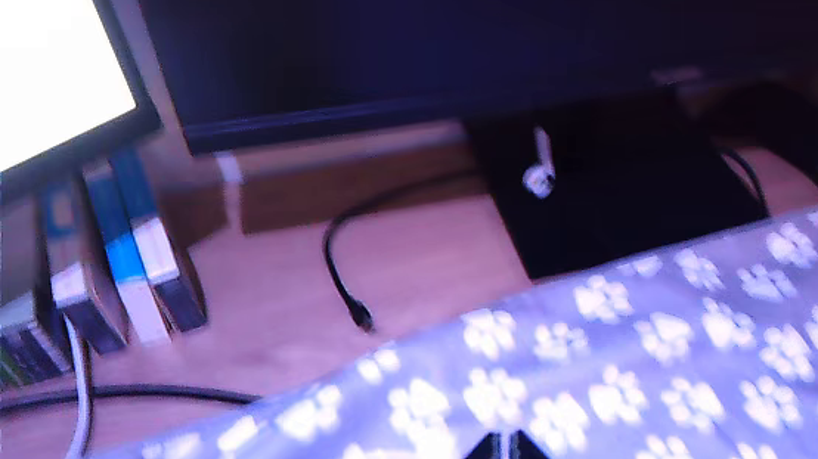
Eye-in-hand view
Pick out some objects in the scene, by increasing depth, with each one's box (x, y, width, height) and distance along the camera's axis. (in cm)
book: [0, 198, 71, 184]; 34.2 cm
book: [41, 177, 86, 177]; 35.2 cm
black cable: [0, 384, 261, 32]; 35.9 cm
book: [111, 149, 96, 183]; 36.2 cm
book: [84, 162, 86, 182]; 36.6 cm
black cable: [322, 170, 156, 164]; 40.8 cm

